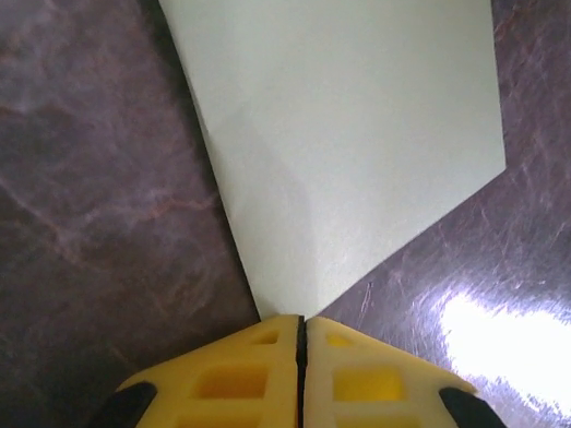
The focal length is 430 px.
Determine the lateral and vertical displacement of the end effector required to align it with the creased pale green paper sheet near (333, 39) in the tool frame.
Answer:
Right by 5 millimetres, up by 60 millimetres.
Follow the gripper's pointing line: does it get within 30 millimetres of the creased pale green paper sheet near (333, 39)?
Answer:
No.
